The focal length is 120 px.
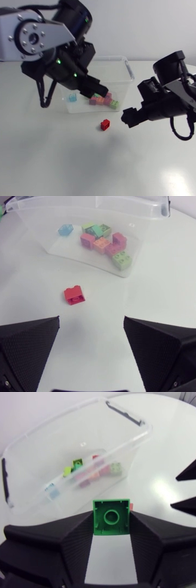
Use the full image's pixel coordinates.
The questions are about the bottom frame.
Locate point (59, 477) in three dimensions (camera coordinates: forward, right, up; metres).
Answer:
(0.375, -0.123, 0.037)

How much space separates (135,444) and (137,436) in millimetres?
13

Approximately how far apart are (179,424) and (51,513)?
0.612 meters

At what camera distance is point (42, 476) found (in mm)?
340

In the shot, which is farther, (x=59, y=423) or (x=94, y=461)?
(x=59, y=423)

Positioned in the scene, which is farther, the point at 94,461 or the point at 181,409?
the point at 181,409

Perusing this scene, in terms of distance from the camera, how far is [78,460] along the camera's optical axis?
0.361m

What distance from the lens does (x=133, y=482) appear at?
336mm

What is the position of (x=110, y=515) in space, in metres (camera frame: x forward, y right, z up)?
(0.112, 0.011, -0.023)

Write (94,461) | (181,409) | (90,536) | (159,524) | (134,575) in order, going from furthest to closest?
(181,409) → (134,575) → (94,461) → (90,536) → (159,524)

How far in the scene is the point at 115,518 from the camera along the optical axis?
0.361 feet

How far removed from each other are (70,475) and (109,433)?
0.235m

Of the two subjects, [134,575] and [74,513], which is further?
[74,513]

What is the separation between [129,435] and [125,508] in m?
0.209

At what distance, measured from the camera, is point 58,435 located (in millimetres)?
277

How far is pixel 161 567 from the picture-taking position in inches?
1.45

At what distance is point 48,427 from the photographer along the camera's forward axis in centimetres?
24.7

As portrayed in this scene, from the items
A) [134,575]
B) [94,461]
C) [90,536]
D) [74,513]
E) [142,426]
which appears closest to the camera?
[90,536]

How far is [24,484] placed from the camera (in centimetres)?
24.0

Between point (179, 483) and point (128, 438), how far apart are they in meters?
0.207

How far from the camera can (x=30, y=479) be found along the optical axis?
0.287 metres

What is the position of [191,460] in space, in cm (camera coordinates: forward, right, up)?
(33.7, 33.2, 10.1)

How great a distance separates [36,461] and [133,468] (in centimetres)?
27.6
